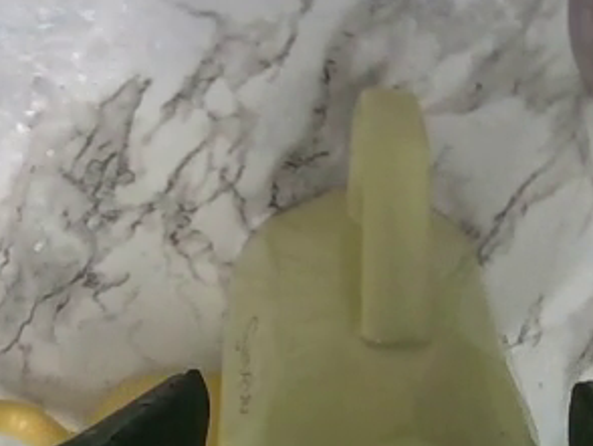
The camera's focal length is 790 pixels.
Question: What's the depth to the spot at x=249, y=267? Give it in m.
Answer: 0.235

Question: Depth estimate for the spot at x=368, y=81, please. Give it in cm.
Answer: 23.3

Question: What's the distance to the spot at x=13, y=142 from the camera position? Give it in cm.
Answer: 24.2

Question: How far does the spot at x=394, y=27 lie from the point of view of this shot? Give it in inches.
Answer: 8.9

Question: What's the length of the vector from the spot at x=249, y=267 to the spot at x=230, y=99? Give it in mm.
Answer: 48

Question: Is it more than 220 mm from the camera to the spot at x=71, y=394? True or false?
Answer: true

